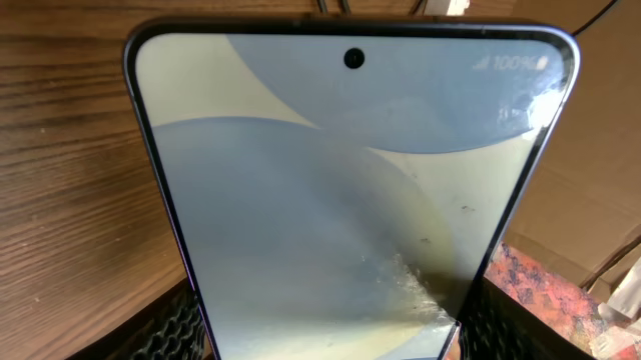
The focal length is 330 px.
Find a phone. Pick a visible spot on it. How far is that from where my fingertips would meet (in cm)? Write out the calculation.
Where the fingertips would meet: pixel (318, 295), depth: about 9.5 cm
Phone: pixel (346, 131), depth: about 6.1 cm
Forward = object depth - fingertip depth = 6.1 - 9.5 = -3.4 cm
Right of the fingertips: about 0.6 cm
Down from the fingertips: about -4.3 cm
Straight-line distance = sqrt(forward^2 + right^2 + down^2) = sqrt((-3.4)^2 + 0.6^2 + (-4.3)^2) = 5.5 cm
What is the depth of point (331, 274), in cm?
8.2
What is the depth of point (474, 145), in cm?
6.3
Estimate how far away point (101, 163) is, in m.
0.149
